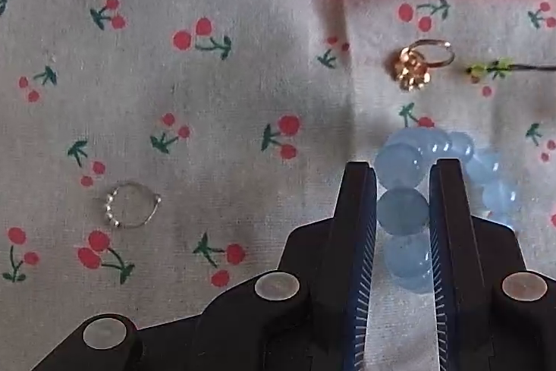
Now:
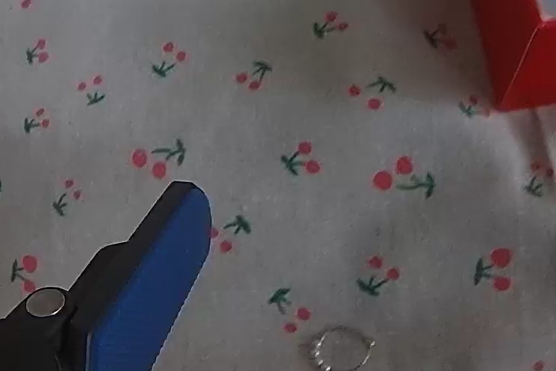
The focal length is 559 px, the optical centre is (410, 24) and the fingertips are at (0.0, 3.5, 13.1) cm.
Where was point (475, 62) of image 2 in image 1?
out of view
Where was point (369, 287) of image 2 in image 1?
[161, 144]
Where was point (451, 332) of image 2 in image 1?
[236, 196]
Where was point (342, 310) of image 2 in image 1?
[134, 165]
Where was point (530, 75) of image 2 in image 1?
out of view
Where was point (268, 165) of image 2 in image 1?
[78, 18]
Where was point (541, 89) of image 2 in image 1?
out of view
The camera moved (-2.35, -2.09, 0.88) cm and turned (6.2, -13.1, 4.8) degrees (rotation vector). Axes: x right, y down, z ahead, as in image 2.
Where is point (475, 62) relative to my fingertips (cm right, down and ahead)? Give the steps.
In image 1: out of view, so can't triangulate
Depth ≈ 19.4 cm
Right of the camera = (x - centre x) · depth / focal length = (475 - 410) · 19.4 / 559 = 2.3 cm
Down from the camera = (y - centre y) · depth / focal length = (62 - 24) · 19.4 / 559 = 1.3 cm
Offset = (right, down, depth) - fingertips = (2.3, 1.3, 19.4) - (0.0, 3.5, 13.1) = (2.3, -2.2, 6.3) cm
Would the fingertips close on that exact spot? no
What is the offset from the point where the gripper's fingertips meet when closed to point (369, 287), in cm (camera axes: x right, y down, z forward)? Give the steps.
In image 1: (161, 144)
Lens distortion: too large to triangulate
Depth ≈ 15.6 cm
Right of the camera ≈ -1.2 cm
Down from the camera ≈ 8.0 cm
Offset = (right, down, depth) - fingertips = (-1.2, 8.0, 15.6) - (0.0, 3.5, 13.1) = (-1.2, 4.5, 2.5) cm
Would the fingertips close on that exact spot? no
